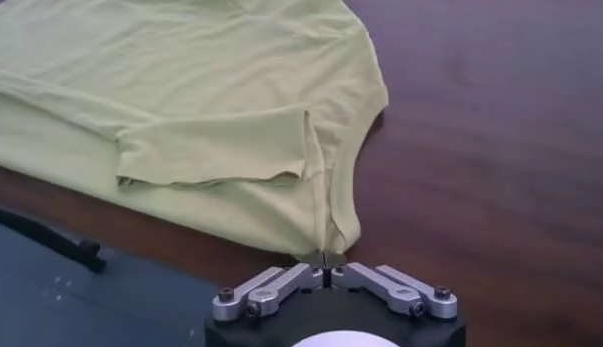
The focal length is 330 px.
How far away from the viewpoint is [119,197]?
29.8 centimetres

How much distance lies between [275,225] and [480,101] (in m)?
0.25

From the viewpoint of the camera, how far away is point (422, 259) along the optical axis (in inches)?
9.94

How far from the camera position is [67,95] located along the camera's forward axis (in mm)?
372

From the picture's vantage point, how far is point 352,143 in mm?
314

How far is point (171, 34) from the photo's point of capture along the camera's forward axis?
0.44 m

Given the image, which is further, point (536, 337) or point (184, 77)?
point (184, 77)

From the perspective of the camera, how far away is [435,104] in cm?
33.8

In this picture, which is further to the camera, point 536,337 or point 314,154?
point 314,154

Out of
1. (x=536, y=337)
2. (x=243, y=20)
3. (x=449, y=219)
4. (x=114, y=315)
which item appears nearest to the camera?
(x=536, y=337)

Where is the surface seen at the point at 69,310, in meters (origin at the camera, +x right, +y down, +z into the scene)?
(-0.759, 0.449, 1.067)

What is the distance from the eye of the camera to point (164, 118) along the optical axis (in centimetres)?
34.2

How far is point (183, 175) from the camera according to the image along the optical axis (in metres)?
0.30

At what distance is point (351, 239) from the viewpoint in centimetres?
26.0

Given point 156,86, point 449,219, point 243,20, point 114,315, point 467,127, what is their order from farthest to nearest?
1. point 114,315
2. point 243,20
3. point 156,86
4. point 467,127
5. point 449,219

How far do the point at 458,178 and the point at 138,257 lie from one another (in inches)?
11.18

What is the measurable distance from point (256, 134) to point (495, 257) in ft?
0.74

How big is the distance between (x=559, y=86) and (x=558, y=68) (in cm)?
2.9

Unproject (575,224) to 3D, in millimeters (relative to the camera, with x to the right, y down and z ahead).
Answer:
(221, 41, 256)

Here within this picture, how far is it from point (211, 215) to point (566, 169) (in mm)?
314

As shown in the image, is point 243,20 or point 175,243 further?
point 243,20

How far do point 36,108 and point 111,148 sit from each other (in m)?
0.12

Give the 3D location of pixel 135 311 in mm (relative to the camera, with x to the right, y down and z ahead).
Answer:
(-531, 444, 1046)
